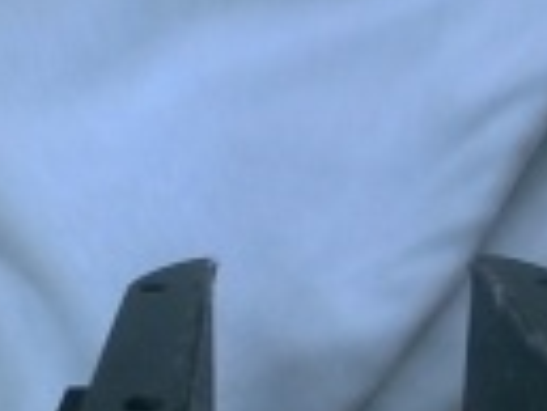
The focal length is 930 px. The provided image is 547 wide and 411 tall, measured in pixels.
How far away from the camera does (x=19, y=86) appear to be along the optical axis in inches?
7.71

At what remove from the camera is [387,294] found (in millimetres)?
125

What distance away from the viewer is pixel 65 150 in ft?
0.594

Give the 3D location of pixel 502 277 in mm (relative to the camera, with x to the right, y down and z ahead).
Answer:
(24, 8, 95)

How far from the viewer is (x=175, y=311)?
91 mm

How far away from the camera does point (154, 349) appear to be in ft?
0.272

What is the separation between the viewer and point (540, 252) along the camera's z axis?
13.5cm

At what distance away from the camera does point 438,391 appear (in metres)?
0.122

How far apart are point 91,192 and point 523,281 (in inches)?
3.89

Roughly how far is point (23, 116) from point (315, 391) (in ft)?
0.333

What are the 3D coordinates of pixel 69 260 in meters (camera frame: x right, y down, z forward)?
(-0.036, 0.010, 0.164)

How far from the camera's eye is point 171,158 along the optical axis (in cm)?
17.1

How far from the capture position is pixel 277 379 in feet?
0.398

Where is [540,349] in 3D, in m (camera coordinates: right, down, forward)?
(0.024, 0.013, 0.081)
